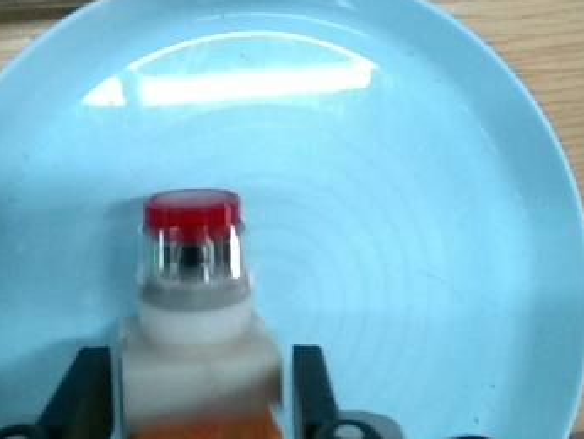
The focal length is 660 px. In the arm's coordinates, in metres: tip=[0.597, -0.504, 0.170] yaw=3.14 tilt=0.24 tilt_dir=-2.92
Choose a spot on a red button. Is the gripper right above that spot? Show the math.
Red button: at (193, 306)
Spot straight below the gripper: (202, 383)
Error right in the image ≈ -0.003 m
Error up in the image ≈ 0.020 m
Image right, in the arm's axes = (cos(yaw), sin(yaw)) = (cos(3.14), sin(3.14)) = (-1.000, 0.002)
Image up, in the arm's axes = (-sin(yaw), cos(yaw)) = (-0.002, -1.000)
Move = error right × image right + error up × image up = -0.003 × (-1.000, 0.002) + 0.020 × (-0.002, -1.000) = (0.003, -0.020) m
Target = tip + move = (0.597, -0.504) + (0.003, -0.020) = (0.600, -0.524) m
Length of the move = √(0.003² + (-0.020)²) = 0.02022 m
Lined up (within 0.02 m)? 0.02022 ≥ 0.02, so no
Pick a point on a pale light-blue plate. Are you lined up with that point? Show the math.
Pale light-blue plate: at (407, 179)
Spot straight below the gripper: (202, 383)
Error right in the image ≈ 0.078 m
Error up in the image ≈ 0.043 m
Image right, in the arm's axes = (cos(yaw), sin(yaw)) = (cos(3.14), sin(3.14)) = (-1.000, 0.002)
Image up, in the arm's axes = (-sin(yaw), cos(yaw)) = (-0.002, -1.000)
Move = error right × image right + error up × image up = 0.078 × (-1.000, 0.002) + 0.043 × (-0.002, -1.000) = (-0.078, -0.043) m
Target = tip + move = (0.597, -0.504) + (-0.078, -0.043) = (0.519, -0.547) m
Length of the move = √((-0.078)² + (-0.043)²) = 0.089 m
Lined up (within 0.02 m)? 0.089 ≥ 0.02, so no
